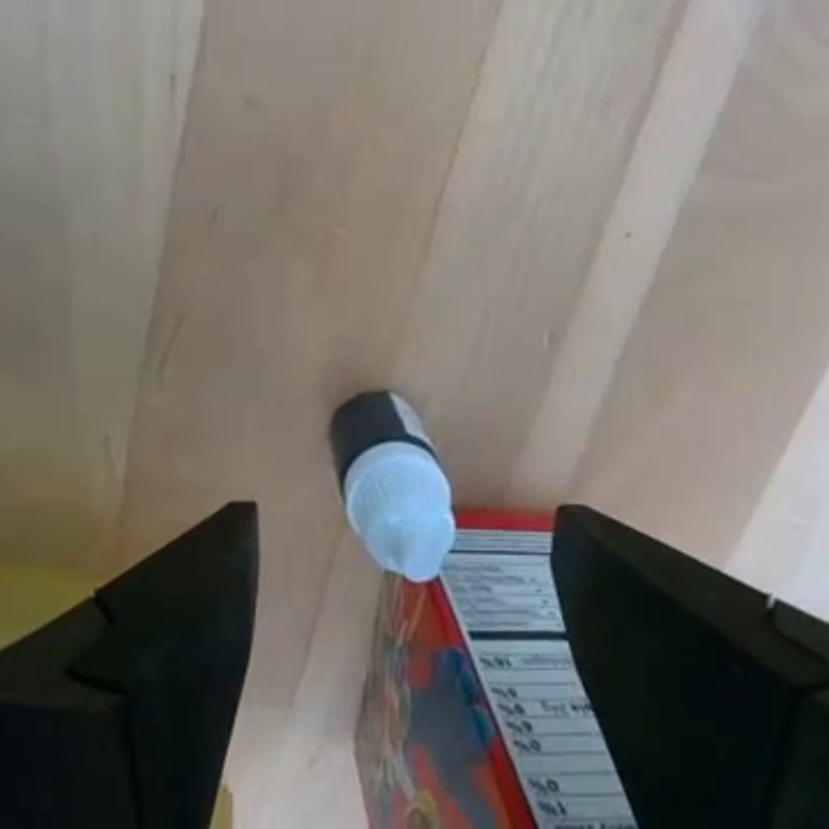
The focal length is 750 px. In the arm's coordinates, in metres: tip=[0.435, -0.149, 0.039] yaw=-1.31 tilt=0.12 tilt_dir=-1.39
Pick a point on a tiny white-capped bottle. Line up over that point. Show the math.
Tiny white-capped bottle: at (390, 475)
Spot straight below the gripper: (405, 513)
Offset right in the picture ≈ -0.001 m
Offset up in the picture ≈ 0.003 m
Picture right, in the arm's axes = (cos(yaw), sin(yaw)) = (cos(-1.31), sin(-1.31)) = (0.258, -0.966)
Picture up, in the arm's axes = (-sin(yaw), cos(yaw)) = (0.966, 0.258)
Move = offset right × picture right + offset up × picture up = -0.001 × (0.258, -0.966) + 0.003 × (0.966, 0.258) = (0.003, 0.002) m
Target = tip + move = (0.435, -0.149) + (0.003, 0.002) = (0.438, -0.147) m
Length of the move = √(0.003² + 0.002²) = 0.004 m
Lined up already (within 0.02 m)? 0.004 < 0.02, so yes
